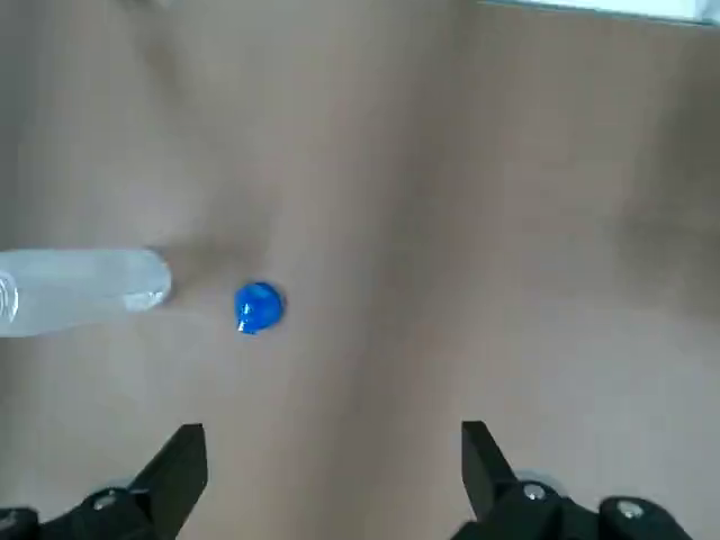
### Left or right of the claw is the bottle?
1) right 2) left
2) left

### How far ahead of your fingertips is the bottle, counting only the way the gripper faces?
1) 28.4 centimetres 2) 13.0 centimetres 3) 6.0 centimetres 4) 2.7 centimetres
1) 28.4 centimetres

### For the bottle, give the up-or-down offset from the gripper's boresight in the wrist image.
Up by 0.4 centimetres

